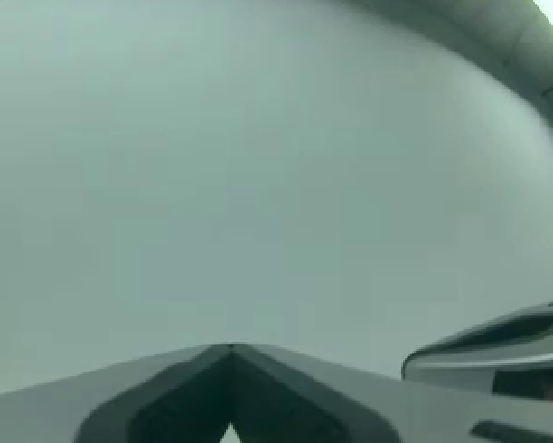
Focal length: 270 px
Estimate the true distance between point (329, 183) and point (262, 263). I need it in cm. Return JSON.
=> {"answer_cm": 19.4}
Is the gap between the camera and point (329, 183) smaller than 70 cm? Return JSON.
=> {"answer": true}
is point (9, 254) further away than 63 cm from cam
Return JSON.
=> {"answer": false}
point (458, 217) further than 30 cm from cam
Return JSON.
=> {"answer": true}
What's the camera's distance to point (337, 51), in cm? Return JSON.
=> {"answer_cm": 62.1}
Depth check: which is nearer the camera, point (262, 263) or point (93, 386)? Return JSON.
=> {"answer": "point (93, 386)"}
